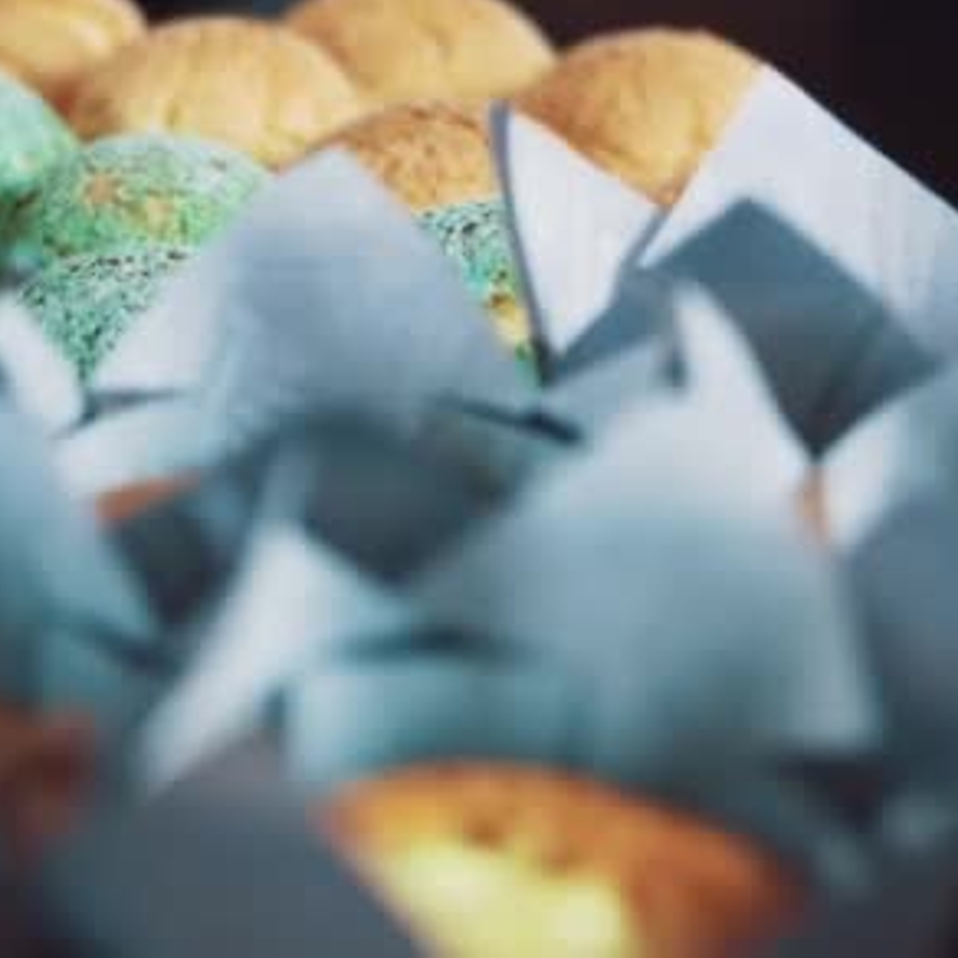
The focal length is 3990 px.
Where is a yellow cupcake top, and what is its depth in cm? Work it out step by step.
Position in the image: (221, 86)
Edges: (83, 86), (355, 96)
Apparent span = √((355 − 83)² + (96 − 86)²) = 272 px
Real span ≈ 6.7 cm
Distance = focal length × real span ÷ apparent span = 3990 × 6.7 ÷ 272 = 98.3 cm
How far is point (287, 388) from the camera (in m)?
0.597
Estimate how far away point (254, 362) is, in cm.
59.9
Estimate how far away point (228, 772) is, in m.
0.501
